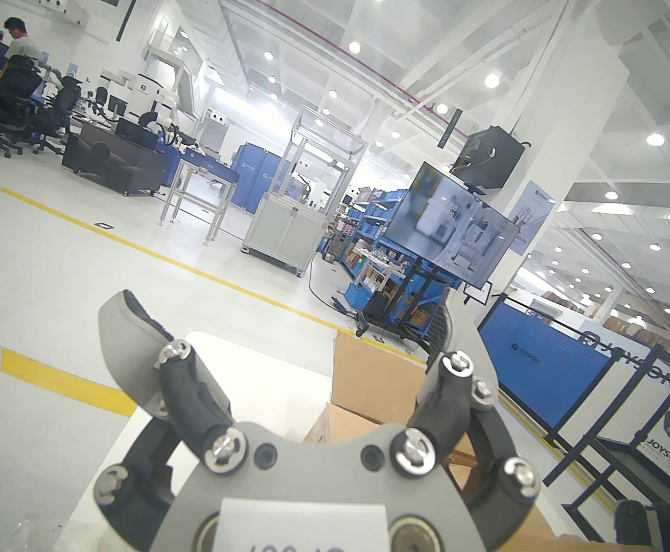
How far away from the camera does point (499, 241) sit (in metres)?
2.808

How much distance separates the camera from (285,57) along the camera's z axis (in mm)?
6729

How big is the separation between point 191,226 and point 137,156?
1161mm

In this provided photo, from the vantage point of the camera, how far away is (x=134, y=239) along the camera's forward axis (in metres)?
2.263

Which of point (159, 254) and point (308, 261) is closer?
point (159, 254)

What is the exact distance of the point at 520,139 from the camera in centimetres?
339.0

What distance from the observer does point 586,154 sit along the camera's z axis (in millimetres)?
3173

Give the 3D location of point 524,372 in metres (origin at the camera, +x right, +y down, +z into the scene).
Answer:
(2.574, 1.158, 3.008)

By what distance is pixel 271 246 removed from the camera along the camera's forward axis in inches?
137.23

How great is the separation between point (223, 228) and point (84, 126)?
2217 mm

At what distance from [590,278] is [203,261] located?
27.047 feet

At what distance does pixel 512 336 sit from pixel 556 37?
4.409 metres

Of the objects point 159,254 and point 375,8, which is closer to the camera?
point 159,254

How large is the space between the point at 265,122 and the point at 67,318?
24.851ft

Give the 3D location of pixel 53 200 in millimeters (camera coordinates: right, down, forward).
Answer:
(-2526, -758, 2174)

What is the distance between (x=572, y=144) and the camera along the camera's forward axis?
122.95 inches

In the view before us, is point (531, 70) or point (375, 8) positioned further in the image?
point (375, 8)

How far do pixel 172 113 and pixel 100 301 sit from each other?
135.81 inches

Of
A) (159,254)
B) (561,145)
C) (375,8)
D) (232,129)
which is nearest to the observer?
(159,254)

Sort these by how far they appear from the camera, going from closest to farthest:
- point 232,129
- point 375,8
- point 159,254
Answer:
point 159,254, point 375,8, point 232,129

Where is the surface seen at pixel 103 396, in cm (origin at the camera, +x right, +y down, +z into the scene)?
(-81.7, 43.6, 89.0)

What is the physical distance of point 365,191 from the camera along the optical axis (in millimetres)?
7161

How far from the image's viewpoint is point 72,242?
1739mm
